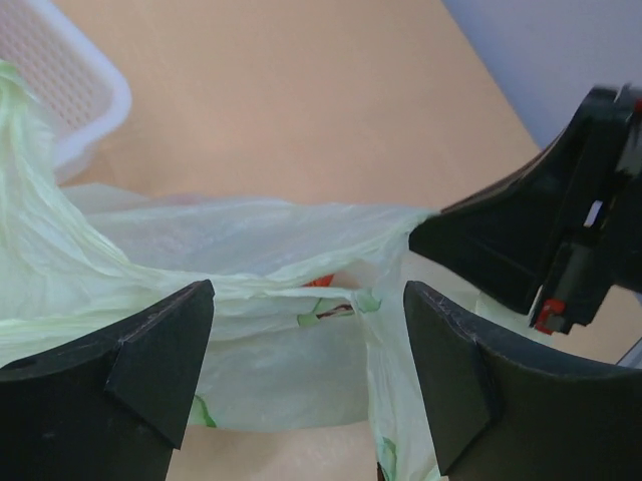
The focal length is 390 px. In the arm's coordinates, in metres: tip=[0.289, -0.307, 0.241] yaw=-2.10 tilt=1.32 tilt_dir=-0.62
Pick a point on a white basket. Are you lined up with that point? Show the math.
White basket: pixel (67, 72)
Where the gripper would land if lowered vertically: (229, 363)
Error right in the image: about -0.158 m
Error up in the image: about 0.209 m
Image right, in the arm's axes = (cos(yaw), sin(yaw)) = (cos(-2.10), sin(-2.10)) = (-0.505, -0.863)
Image up, in the arm's axes = (-sin(yaw), cos(yaw)) = (0.863, -0.505)
Move = error right * image right + error up * image up = -0.158 * (-0.505, -0.863) + 0.209 * (0.863, -0.505) = (0.260, 0.031) m
New position = tip + move = (0.289, -0.307) + (0.260, 0.031) = (0.549, -0.276) m
Length of the move = sqrt(0.260^2 + 0.031^2) = 0.262 m
Lined up (within 0.02 m)? 0.262 >= 0.02, so no
